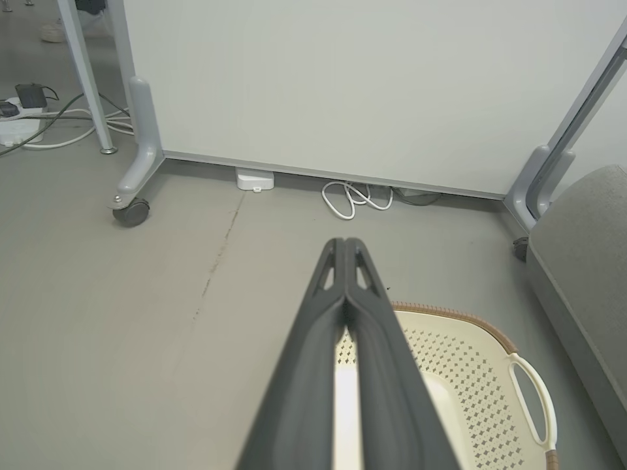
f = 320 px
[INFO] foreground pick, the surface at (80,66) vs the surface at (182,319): The surface at (182,319)
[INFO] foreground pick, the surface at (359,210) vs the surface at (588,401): The surface at (588,401)
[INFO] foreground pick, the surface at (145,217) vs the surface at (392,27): The surface at (392,27)
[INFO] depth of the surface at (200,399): 482mm
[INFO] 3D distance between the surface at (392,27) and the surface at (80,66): 708mm
